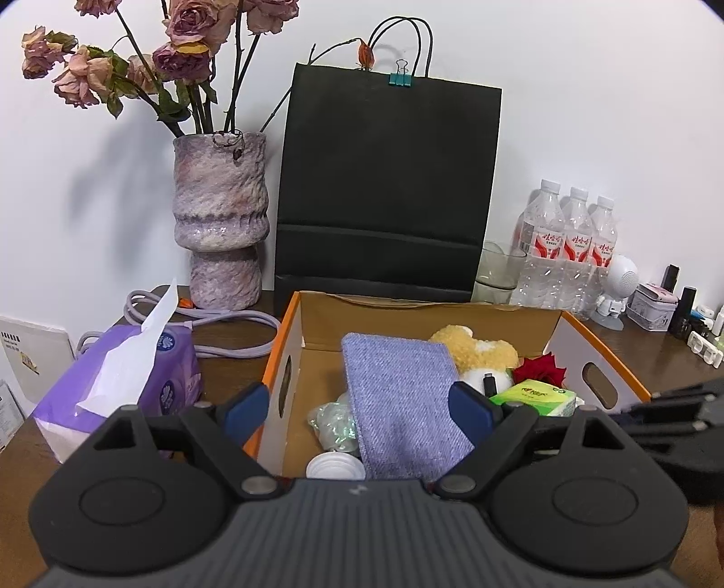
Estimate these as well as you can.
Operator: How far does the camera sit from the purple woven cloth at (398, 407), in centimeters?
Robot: 23.4 cm
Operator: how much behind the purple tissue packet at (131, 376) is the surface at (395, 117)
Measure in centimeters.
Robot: 17.8 cm
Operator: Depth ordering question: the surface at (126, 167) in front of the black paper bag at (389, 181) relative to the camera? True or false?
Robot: false
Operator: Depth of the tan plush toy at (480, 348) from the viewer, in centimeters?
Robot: 30.8 cm
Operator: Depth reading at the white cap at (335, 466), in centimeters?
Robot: 20.9 cm
